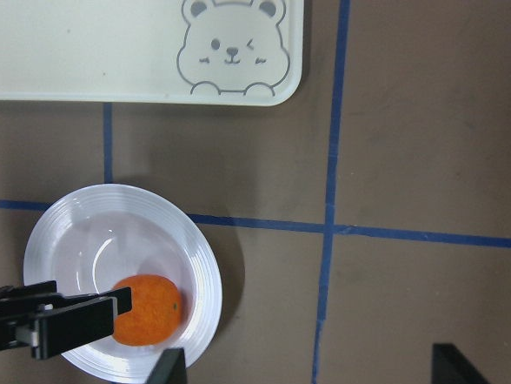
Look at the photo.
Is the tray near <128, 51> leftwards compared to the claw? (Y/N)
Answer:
Y.
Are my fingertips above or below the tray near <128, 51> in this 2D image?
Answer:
Below.
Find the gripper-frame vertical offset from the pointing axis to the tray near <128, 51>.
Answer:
19.1 centimeters up.
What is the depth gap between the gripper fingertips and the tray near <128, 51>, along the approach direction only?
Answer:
28.1 centimeters.
